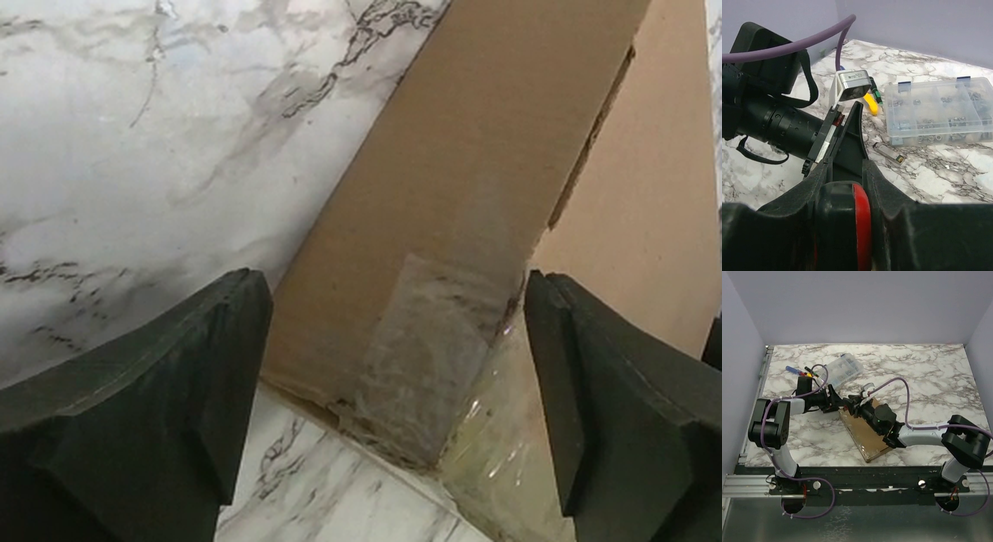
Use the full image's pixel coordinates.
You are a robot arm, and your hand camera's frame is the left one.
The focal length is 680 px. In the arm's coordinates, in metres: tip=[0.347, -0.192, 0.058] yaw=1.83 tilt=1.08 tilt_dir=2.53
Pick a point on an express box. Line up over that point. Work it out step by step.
Express box: at (561, 160)
Going straight down, the gripper lands at: (264, 250)
Gap right in the image ≈ 0.044 m
Gap up in the image ≈ 0.023 m
Image right, in the arm's axes = (cos(yaw), sin(yaw)) = (cos(1.83), sin(1.83)) = (-0.256, 0.967)
Image up, in the arm's axes = (-sin(yaw), cos(yaw)) = (-0.967, -0.256)
Move = gap right × image right + gap up × image up = 0.044 × (-0.256, 0.967) + 0.023 × (-0.967, -0.256) = (-0.034, 0.037) m
Target = tip + move = (0.347, -0.192) + (-0.034, 0.037) = (0.313, -0.155) m
Length of the move = √((-0.034)² + 0.037²) = 0.050 m
Lined up to begin with (within 0.02 m)? 0.050 ≥ 0.02, so no
